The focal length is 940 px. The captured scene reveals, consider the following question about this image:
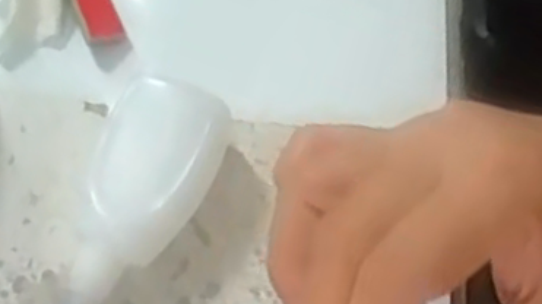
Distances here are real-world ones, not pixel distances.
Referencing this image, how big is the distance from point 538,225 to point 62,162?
179 millimetres

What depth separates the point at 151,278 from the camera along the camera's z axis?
1.085 feet

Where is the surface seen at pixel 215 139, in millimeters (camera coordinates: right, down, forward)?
(-19, -4, 329)

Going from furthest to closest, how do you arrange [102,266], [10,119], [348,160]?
[10,119] → [102,266] → [348,160]

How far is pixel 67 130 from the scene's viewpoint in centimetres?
35.1

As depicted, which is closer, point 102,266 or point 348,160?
point 348,160

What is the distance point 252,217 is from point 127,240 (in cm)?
5.4

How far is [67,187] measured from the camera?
0.340 m

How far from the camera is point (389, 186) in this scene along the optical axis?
9.83 inches

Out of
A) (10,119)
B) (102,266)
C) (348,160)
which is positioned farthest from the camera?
(10,119)

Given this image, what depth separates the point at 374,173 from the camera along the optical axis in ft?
0.839

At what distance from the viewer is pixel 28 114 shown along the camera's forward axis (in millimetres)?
351

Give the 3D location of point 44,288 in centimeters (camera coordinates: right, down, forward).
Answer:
(-8.0, 4.8, 32.6)

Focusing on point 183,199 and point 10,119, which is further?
point 10,119

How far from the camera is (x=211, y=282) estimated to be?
1.089ft

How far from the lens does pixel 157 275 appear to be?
33.1 centimetres

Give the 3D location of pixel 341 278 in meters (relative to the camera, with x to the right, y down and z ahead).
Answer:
(0.017, 0.032, 0.239)

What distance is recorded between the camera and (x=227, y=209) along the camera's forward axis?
344 mm

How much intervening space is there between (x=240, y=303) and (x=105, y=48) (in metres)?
0.115

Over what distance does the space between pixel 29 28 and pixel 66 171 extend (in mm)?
64

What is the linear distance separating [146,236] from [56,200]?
4.6 cm

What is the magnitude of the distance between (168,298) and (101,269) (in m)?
0.030
